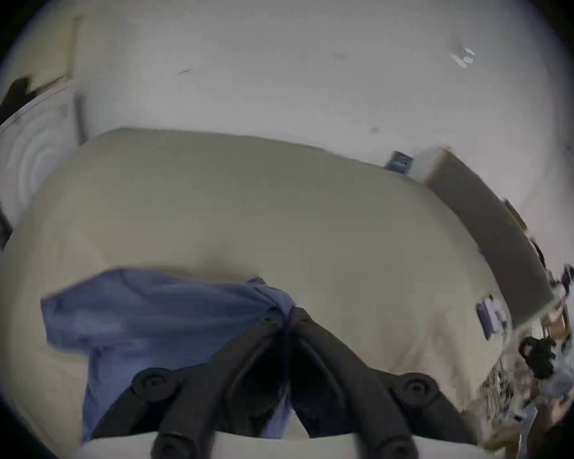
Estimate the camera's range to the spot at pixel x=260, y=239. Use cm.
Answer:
36.5 centimetres
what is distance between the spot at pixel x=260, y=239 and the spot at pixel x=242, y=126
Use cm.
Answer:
67.1 centimetres
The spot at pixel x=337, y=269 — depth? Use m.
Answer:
0.367 metres
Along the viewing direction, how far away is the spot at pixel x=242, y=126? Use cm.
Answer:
77.8 centimetres
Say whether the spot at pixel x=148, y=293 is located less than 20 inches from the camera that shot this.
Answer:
yes
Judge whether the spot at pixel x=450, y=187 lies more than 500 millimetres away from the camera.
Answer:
yes
